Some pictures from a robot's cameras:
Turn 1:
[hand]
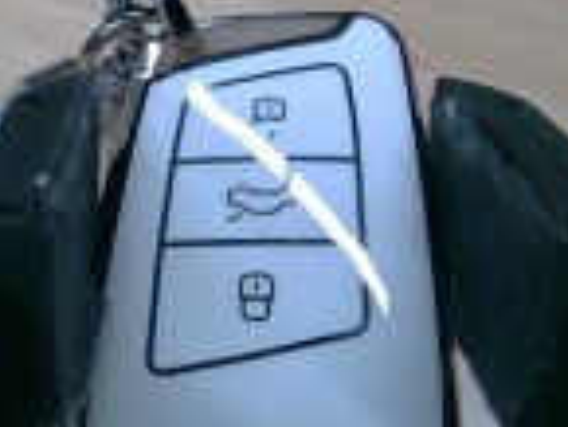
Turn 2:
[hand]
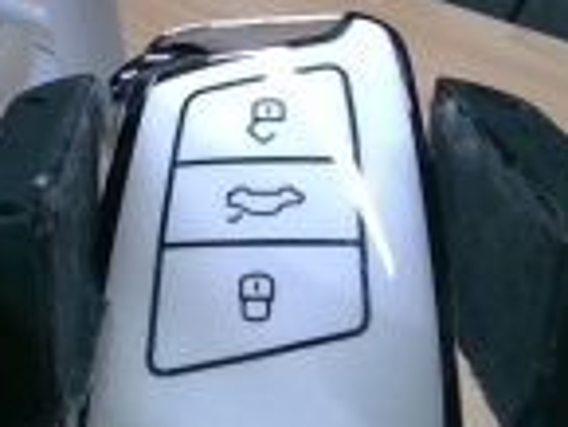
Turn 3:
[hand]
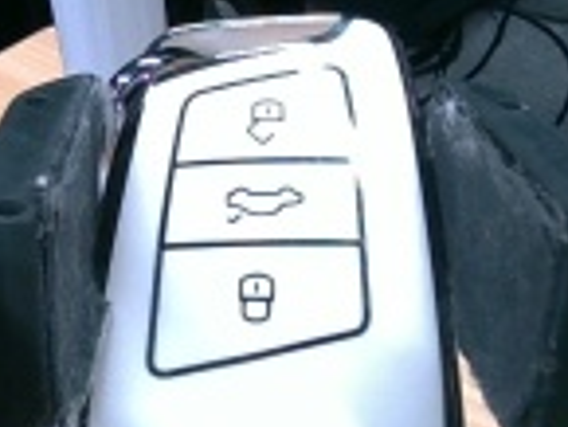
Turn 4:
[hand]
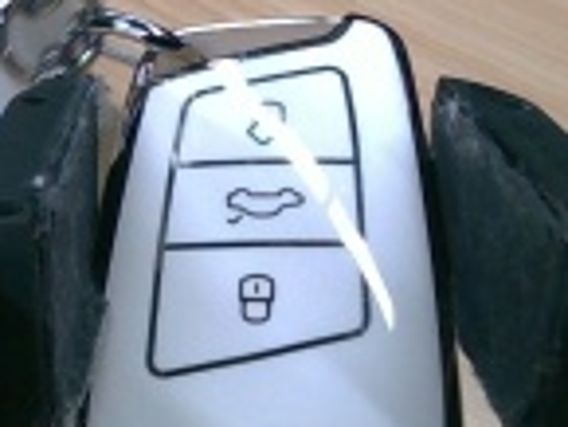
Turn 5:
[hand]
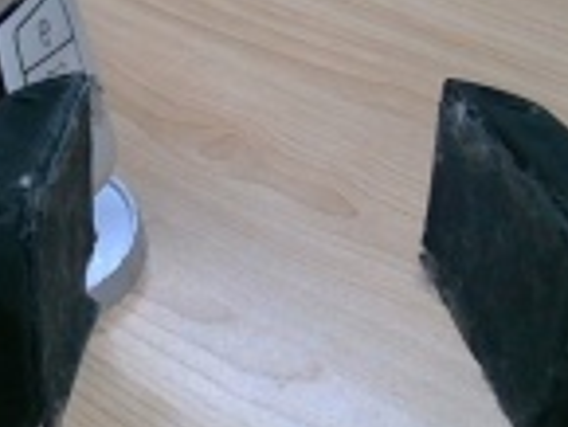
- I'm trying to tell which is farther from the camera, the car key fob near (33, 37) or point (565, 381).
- The car key fob near (33, 37).
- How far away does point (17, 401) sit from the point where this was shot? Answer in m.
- 0.078m.
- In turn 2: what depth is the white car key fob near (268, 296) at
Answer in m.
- 0.091m.
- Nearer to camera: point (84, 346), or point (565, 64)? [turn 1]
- Point (84, 346).
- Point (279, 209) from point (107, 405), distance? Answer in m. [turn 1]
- 0.029m.
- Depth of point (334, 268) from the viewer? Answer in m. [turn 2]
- 0.093m.
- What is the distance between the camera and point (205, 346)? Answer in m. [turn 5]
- 0.269m.
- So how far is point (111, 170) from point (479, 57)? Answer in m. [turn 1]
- 0.141m.
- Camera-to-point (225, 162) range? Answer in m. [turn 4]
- 0.107m.
